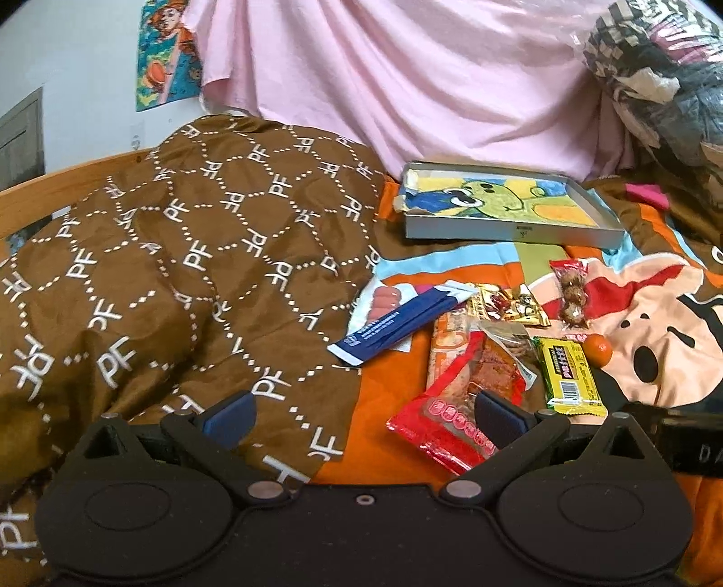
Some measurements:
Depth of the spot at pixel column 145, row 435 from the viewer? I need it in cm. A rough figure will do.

8 centimetres

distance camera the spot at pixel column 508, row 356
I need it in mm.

260 millimetres

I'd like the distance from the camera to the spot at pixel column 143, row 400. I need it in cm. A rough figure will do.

19 centimetres

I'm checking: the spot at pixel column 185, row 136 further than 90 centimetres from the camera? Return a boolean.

false

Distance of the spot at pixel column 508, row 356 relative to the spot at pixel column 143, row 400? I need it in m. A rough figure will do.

0.28 metres

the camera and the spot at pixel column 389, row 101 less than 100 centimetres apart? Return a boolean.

true

